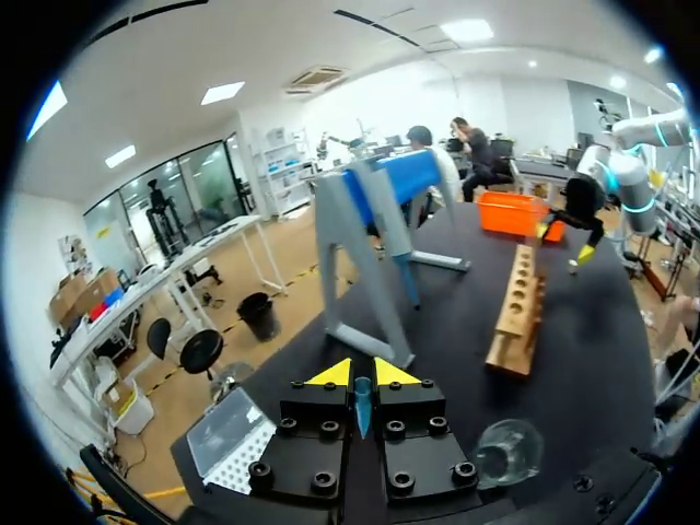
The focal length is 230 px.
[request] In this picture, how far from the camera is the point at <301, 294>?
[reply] 195.0 cm.
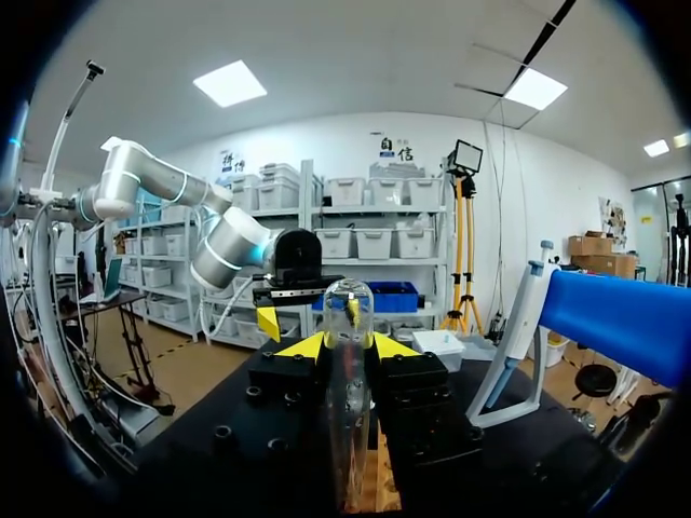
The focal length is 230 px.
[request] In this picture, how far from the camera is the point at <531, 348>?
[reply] 148.5 cm.
